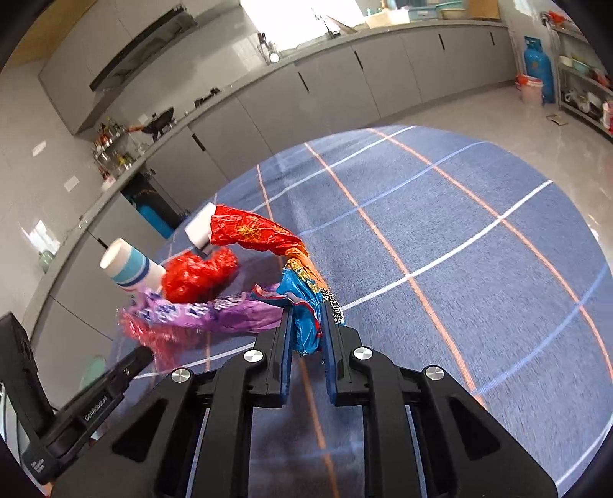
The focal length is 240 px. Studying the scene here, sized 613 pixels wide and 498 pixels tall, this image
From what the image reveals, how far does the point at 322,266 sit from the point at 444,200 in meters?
0.120

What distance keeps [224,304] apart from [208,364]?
0.062 m

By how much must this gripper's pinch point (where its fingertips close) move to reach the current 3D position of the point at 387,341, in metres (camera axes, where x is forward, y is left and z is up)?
(0.002, -0.051, -0.018)

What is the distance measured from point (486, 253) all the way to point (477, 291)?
0.031 metres

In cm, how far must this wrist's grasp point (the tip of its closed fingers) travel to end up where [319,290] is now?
1.7

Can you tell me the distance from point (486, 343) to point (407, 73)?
1.932m

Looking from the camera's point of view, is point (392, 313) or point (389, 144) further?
point (389, 144)

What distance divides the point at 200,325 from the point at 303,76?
5.216 ft

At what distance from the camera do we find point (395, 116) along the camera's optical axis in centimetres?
151.4

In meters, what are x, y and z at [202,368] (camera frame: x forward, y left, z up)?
(0.179, 0.090, -0.104)

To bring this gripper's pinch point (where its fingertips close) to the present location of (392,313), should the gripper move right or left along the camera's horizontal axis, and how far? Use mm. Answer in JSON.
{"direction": "right", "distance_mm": 57}

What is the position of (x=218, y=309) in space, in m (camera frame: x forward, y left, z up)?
(0.173, 0.066, -0.045)

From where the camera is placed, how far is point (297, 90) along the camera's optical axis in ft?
4.216

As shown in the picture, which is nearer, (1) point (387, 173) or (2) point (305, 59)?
(1) point (387, 173)

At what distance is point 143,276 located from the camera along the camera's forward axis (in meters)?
0.270

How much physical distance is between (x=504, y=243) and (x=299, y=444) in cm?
19.0

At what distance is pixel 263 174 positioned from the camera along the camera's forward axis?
1.170 ft

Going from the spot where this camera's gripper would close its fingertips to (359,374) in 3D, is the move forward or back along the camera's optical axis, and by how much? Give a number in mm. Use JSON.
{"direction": "back", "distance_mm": 58}

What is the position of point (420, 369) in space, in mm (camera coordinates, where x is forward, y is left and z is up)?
(109, -66, -66)

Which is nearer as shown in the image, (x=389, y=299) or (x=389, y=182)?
(x=389, y=299)

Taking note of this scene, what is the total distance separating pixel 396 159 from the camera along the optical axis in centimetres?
23.4

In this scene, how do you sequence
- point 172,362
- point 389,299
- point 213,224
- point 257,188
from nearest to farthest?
point 389,299, point 213,224, point 172,362, point 257,188

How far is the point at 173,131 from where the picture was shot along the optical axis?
1.271 m

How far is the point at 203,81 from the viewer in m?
1.484

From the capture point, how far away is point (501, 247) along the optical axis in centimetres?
12.2

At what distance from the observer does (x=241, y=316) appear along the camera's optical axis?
0.562 ft

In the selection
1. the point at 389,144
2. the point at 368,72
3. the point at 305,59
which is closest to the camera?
the point at 389,144
